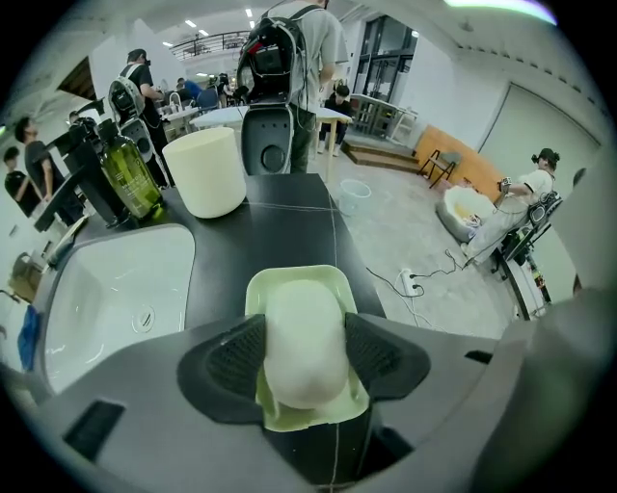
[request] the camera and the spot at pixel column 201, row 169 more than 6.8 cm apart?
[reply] yes
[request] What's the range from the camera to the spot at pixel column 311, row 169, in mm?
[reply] 1918 mm
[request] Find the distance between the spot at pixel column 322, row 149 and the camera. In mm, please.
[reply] 2363 mm
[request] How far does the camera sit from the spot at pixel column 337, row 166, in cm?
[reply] 208.8 cm
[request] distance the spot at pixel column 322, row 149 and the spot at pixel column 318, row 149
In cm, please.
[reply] 7.2 cm
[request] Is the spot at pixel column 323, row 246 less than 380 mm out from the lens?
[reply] yes
